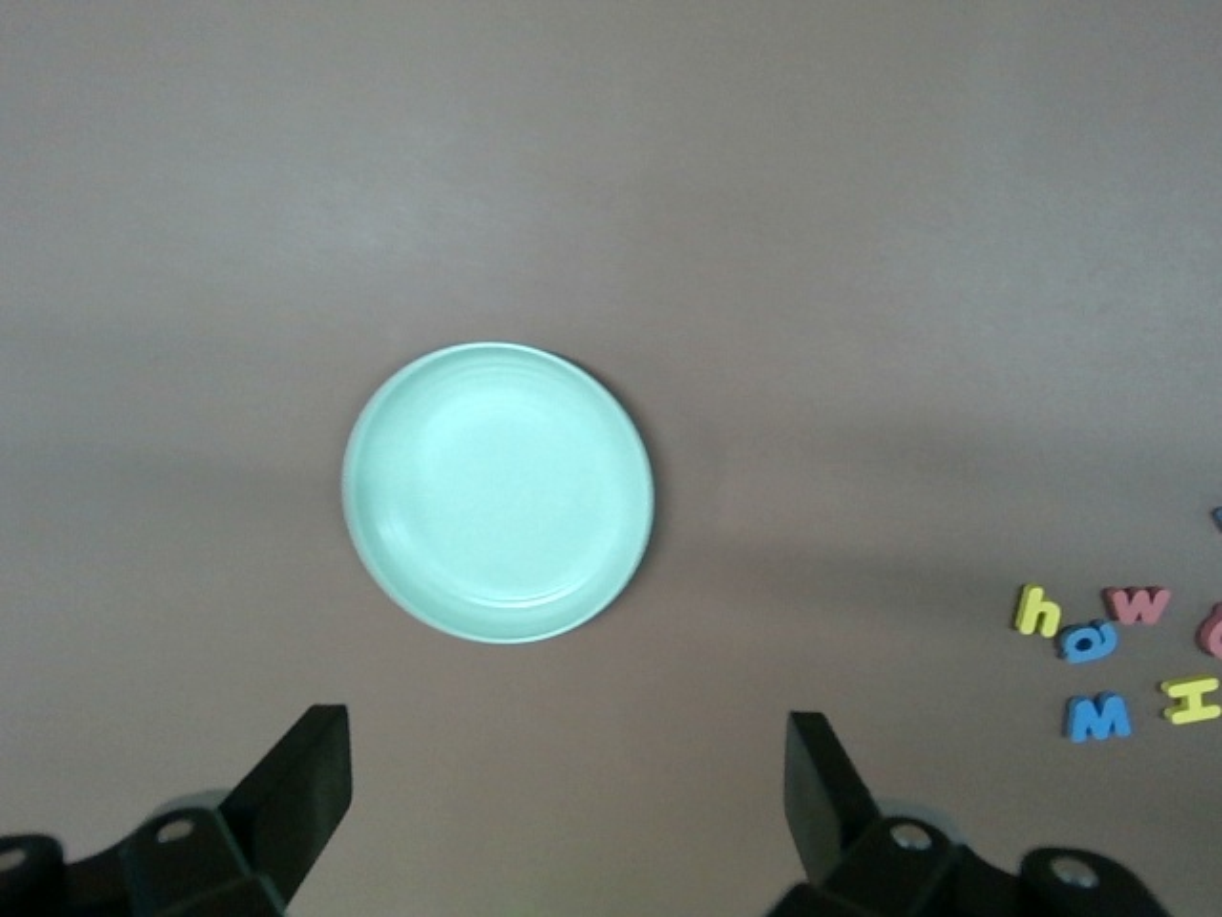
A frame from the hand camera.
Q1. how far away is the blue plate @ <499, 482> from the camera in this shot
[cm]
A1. 49.6 cm

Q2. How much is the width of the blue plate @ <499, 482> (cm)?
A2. 20.1 cm

